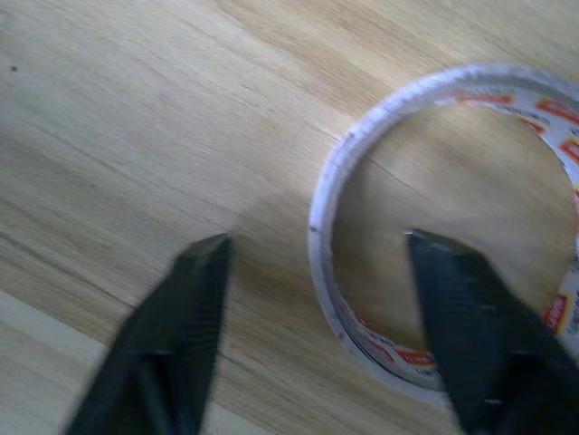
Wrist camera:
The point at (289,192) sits 10.5 centimetres from the camera.
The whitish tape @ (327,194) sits 8.7 centimetres from the camera.
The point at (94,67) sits 10.1 centimetres from the camera.
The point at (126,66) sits 10.1 centimetres from the camera.
